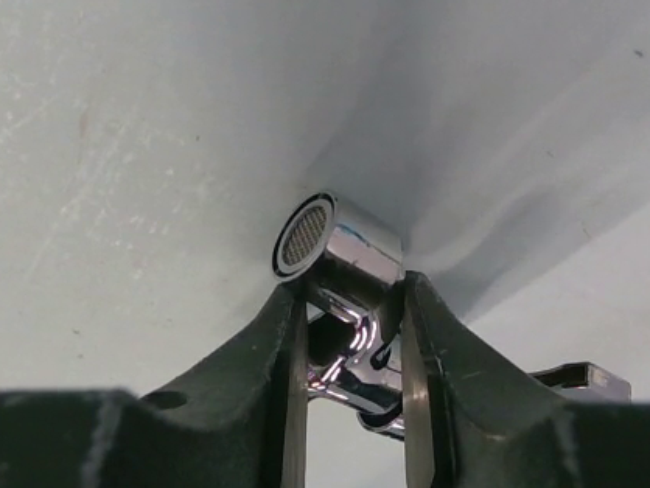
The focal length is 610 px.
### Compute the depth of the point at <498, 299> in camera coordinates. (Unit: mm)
175 mm.

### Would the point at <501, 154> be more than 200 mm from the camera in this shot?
No.

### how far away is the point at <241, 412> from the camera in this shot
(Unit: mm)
68 mm.

